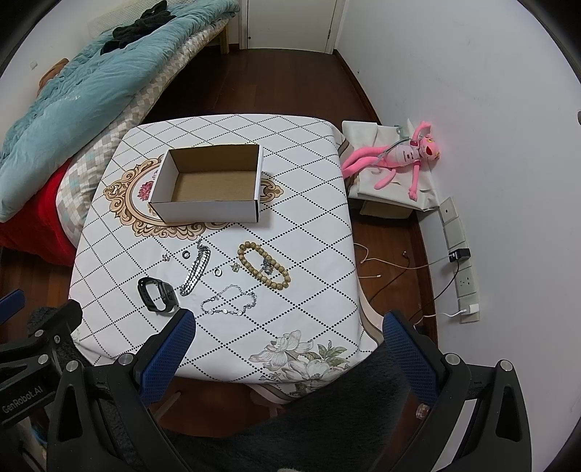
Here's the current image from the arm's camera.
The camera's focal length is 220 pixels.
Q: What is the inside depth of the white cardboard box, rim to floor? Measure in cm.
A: 6.7 cm
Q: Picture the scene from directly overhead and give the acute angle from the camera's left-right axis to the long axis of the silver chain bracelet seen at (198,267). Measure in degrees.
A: 73 deg
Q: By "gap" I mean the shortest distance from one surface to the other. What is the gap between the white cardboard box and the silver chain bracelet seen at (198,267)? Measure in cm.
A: 3.0 cm
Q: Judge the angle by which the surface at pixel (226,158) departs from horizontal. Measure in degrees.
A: 87 deg
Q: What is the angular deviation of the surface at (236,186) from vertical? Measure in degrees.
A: 88 deg
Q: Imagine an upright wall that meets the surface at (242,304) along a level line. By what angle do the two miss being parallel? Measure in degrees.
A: 90 deg
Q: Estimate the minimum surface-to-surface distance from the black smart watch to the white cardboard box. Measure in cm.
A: 9.9 cm
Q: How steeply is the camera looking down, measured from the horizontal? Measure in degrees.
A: 66 deg
